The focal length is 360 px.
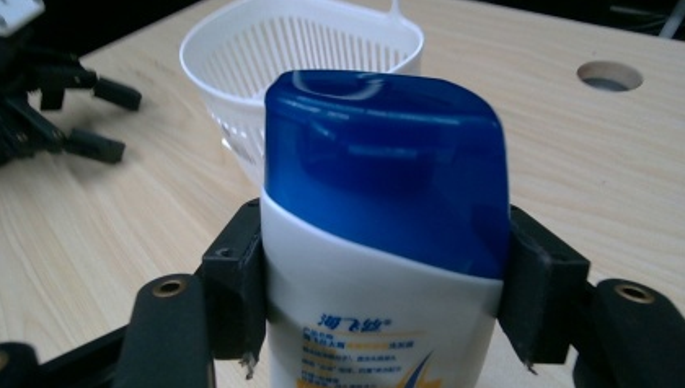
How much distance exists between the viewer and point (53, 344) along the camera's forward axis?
0.22 metres

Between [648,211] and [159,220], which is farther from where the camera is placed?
[159,220]

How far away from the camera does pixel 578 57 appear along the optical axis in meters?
0.33

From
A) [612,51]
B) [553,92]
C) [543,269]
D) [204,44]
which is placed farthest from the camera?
[612,51]

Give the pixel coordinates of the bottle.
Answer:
(380, 243)

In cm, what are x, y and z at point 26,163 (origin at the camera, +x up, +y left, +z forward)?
(2.9, 30.6, 34.1)

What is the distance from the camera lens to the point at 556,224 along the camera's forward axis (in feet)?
0.73

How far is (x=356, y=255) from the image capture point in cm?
6.7

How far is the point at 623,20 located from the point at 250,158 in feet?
6.08

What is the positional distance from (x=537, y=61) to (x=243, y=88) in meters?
0.27

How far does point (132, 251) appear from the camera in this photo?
0.26 metres

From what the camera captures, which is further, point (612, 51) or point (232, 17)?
point (612, 51)

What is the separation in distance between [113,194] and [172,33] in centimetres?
29.4

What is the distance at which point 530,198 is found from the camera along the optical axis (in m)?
0.24

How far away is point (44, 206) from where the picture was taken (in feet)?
0.98

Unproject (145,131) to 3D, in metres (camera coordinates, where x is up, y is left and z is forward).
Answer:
(0.062, 0.194, 0.348)

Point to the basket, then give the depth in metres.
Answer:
(242,48), 0.264 metres

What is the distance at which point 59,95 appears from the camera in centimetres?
33.4

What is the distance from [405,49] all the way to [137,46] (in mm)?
423
